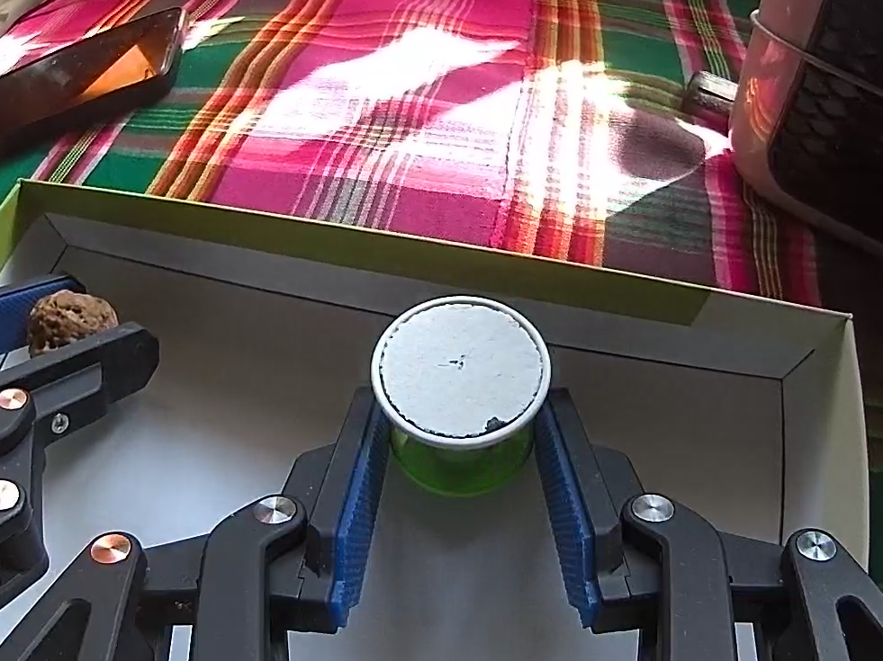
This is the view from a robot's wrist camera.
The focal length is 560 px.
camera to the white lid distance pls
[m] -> Roughly 0.103 meters
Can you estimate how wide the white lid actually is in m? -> Roughly 0.034 meters
